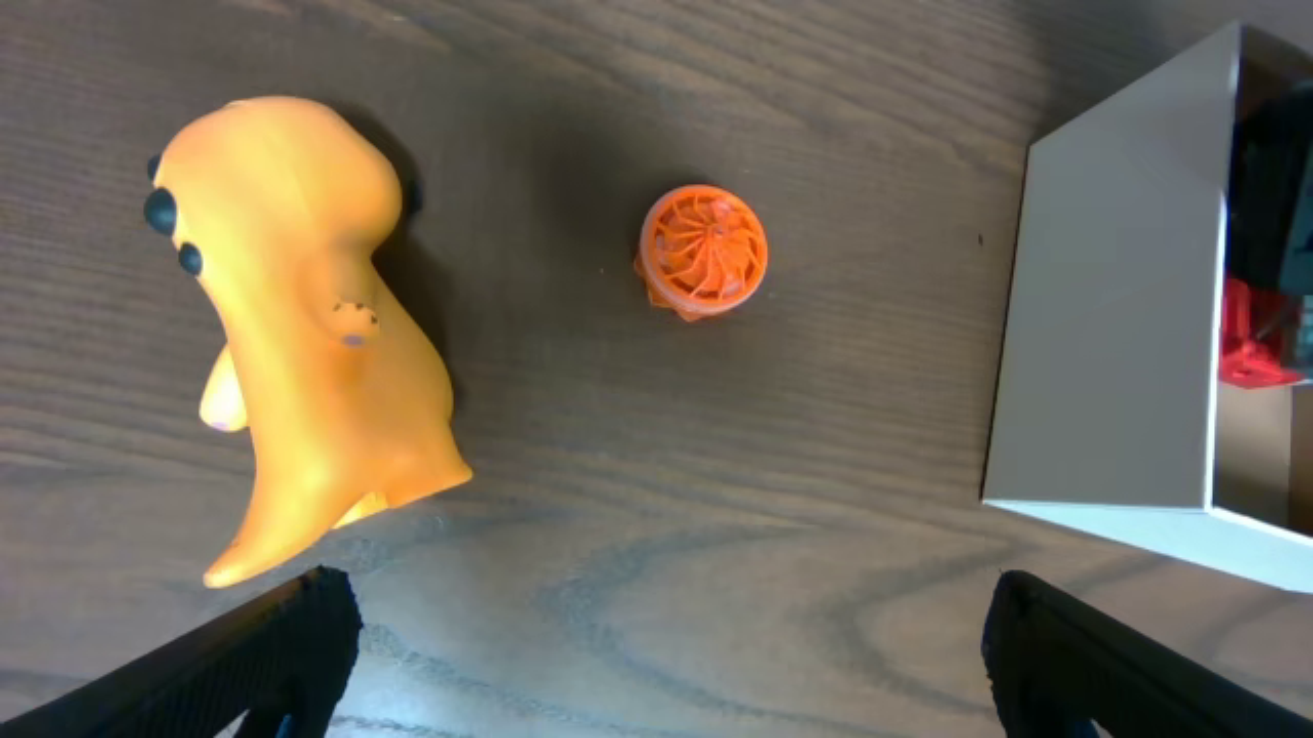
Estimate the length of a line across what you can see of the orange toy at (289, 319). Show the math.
True span: about 12.8 cm
Edge pixels: (239, 104), (337, 525)
Apparent span = sqrt((337 - 239)^2 + (525 - 104)^2) = 432 px
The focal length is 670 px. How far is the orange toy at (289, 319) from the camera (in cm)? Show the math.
Depth = focal length * true span / apparent span = 670 * 12.8 / 432 = 19.9 cm
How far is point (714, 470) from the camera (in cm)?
27.5
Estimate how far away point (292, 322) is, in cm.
18.3
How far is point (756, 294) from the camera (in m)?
0.291
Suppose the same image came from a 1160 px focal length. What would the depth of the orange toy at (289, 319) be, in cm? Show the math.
Depth = focal length * true span / apparent span = 1160 * 12.8 / 432 = 34.4 cm
